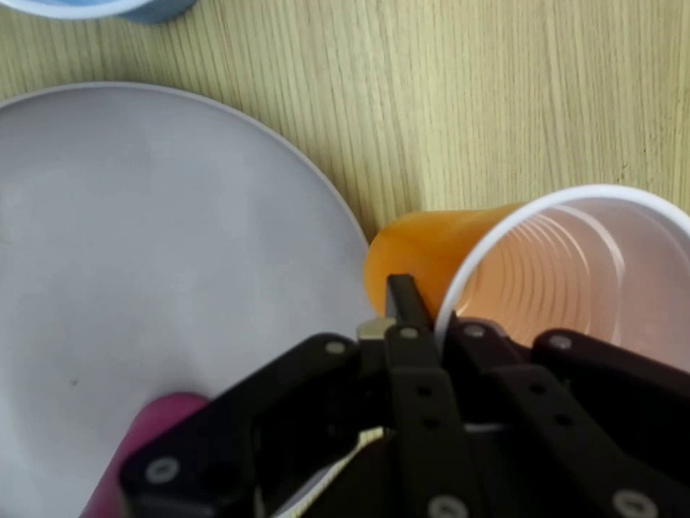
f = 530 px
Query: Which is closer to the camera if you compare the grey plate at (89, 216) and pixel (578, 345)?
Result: pixel (578, 345)
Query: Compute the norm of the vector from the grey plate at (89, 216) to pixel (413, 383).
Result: 21.9 cm
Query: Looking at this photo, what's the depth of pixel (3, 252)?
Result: 25.7 cm
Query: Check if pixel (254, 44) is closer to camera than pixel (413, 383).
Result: no
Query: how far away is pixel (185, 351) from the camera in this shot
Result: 28.7 cm
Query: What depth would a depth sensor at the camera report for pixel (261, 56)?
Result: 26.0 cm
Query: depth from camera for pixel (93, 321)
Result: 27.4 cm
